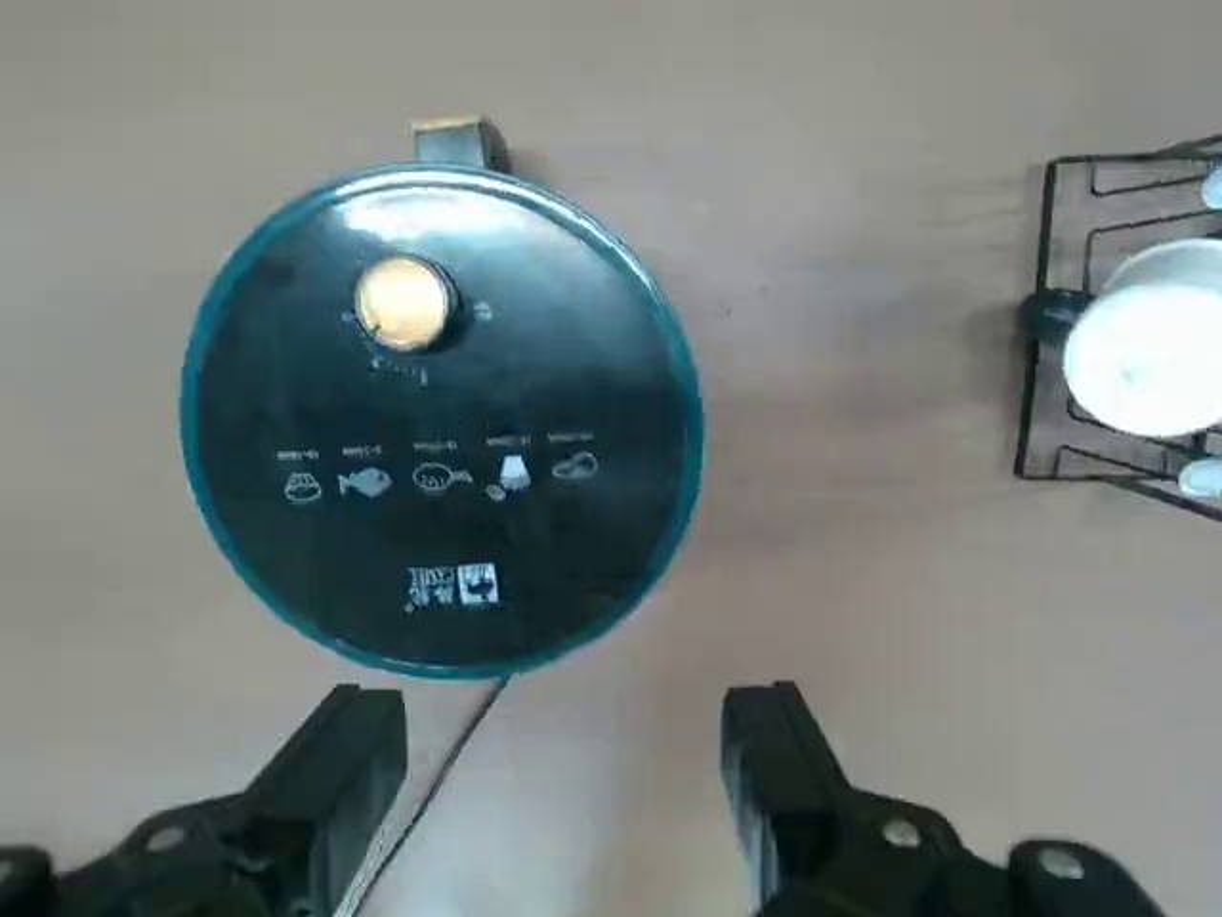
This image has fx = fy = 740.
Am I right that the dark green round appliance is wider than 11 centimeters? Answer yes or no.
Yes.

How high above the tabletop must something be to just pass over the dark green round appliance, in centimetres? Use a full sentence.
The top of the dark green round appliance is 27.7 centimeters above the tabletop.

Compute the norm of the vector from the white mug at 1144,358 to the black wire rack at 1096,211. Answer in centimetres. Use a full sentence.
The direct distance between the white mug at 1144,358 and the black wire rack at 1096,211 works out to 17.3 centimeters.

